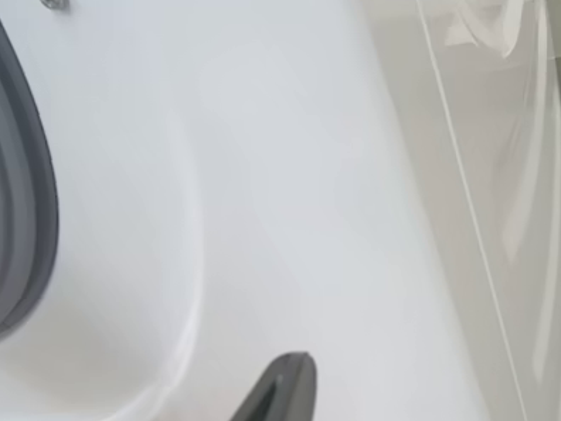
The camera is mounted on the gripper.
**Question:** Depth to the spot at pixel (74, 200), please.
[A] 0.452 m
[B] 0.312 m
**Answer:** B

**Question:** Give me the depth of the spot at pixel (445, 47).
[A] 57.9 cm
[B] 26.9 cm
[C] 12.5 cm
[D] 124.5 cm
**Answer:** B

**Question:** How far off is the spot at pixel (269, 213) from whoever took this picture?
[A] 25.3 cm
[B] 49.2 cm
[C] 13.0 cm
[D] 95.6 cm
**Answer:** A

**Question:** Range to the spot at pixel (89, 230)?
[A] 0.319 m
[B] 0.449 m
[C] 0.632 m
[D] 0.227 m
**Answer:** A

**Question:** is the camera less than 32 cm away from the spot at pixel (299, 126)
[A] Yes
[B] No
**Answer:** A

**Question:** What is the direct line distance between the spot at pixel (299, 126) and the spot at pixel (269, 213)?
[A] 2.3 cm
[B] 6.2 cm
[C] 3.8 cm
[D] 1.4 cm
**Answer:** C

